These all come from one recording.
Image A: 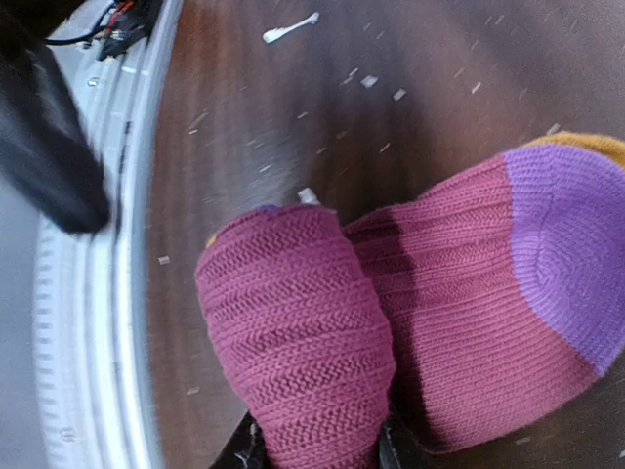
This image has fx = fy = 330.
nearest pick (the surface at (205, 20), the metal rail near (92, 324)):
The metal rail near (92, 324)
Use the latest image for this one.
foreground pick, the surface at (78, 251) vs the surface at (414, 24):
The surface at (414, 24)
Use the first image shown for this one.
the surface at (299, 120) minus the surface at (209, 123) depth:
-2.1cm
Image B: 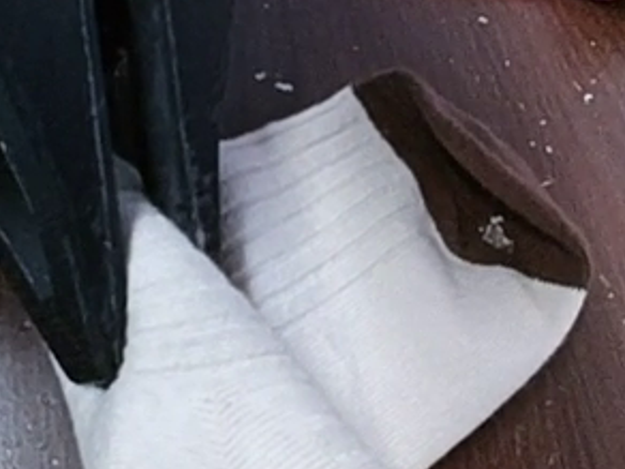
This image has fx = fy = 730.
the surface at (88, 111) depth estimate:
10.2cm
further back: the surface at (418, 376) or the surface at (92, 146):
The surface at (418, 376)
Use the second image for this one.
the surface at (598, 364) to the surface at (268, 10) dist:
13.0cm
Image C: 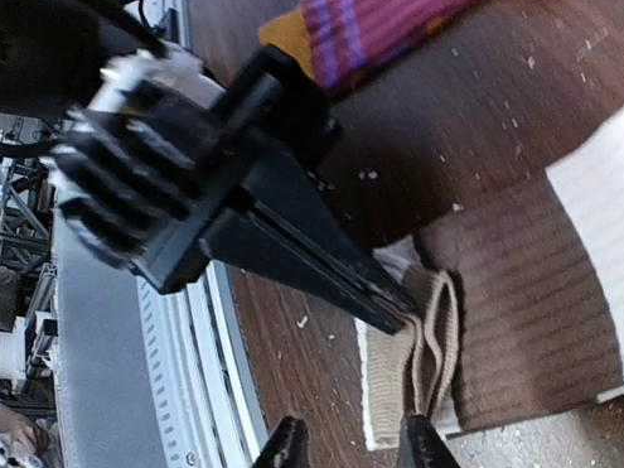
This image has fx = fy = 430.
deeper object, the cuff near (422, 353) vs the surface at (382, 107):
The surface at (382, 107)
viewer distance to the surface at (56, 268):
72.8cm
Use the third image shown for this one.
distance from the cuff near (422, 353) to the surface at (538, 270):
5.3cm
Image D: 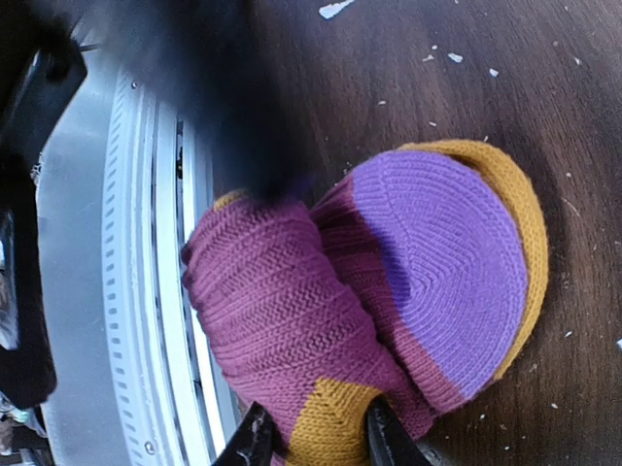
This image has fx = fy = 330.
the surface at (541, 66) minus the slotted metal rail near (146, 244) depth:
-10.7cm
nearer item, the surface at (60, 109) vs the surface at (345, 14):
The surface at (60, 109)
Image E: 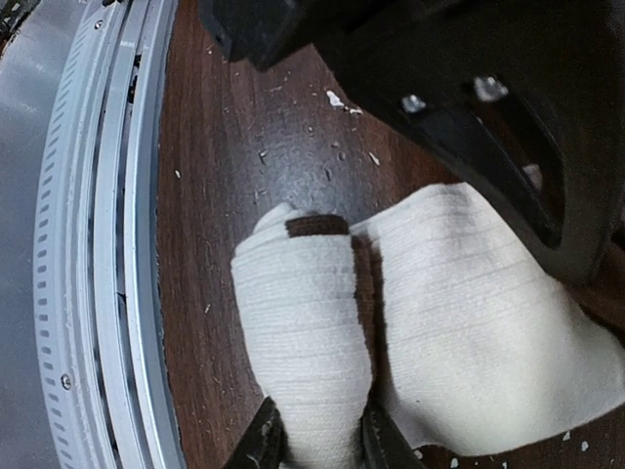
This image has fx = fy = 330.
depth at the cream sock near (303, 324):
8.1cm
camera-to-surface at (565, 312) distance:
7.4cm
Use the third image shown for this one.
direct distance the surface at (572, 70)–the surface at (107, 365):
49.3cm
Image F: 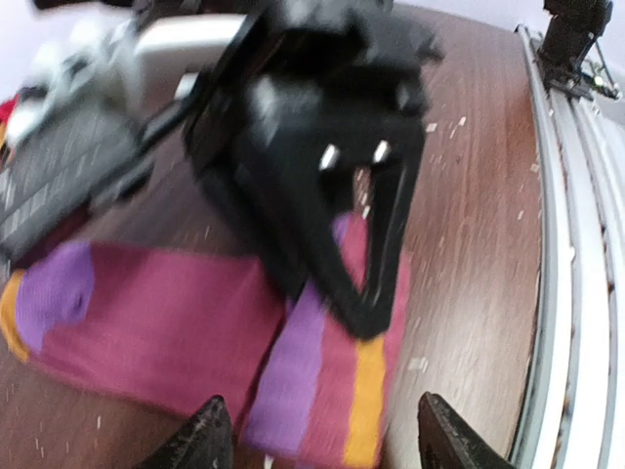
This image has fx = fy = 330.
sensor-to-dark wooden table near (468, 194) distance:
18.7cm
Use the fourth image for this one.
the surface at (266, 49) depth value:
14.8cm
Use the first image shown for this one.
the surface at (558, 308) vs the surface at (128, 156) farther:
The surface at (128, 156)
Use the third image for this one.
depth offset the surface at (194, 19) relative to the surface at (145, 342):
6.4cm
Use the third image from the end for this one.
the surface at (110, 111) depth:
25.6cm
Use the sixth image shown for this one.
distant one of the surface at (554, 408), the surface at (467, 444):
The surface at (554, 408)
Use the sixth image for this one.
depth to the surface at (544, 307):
14.2cm
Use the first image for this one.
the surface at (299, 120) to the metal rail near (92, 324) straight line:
16.0cm
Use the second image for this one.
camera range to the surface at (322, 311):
14.2cm
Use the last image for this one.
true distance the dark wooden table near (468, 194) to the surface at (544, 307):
8.1cm
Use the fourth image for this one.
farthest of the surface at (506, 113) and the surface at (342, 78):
The surface at (342, 78)
